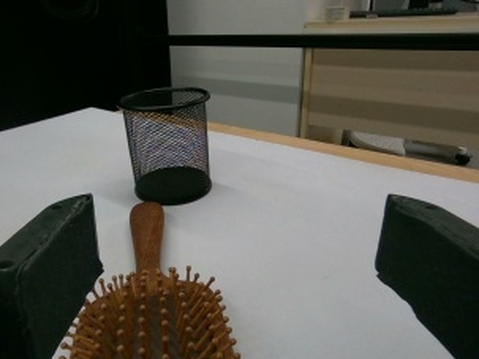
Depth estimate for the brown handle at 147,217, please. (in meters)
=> 0.288m.
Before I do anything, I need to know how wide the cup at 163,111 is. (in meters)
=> 0.075m.
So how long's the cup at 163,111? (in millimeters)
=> 125mm.
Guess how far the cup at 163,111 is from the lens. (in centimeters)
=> 29.8cm.
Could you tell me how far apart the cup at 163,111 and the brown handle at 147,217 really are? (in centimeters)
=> 9.2cm.
